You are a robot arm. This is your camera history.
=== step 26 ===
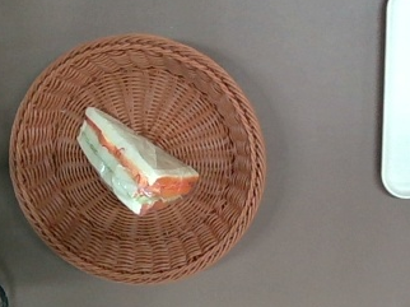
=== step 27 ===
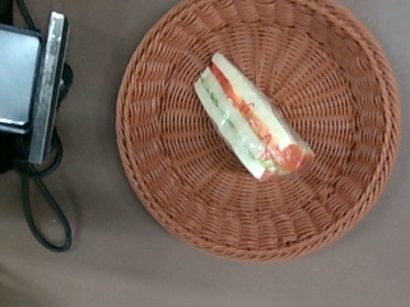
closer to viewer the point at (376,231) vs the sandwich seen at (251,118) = sandwich seen at (251,118)
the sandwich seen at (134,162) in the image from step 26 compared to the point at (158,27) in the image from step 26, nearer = sandwich seen at (134,162) in the image from step 26
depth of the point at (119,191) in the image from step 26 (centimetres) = 51.9
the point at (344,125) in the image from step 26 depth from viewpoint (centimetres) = 60.6
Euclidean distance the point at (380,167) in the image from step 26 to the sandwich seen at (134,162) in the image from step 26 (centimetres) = 31.2
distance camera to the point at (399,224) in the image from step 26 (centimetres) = 62.9
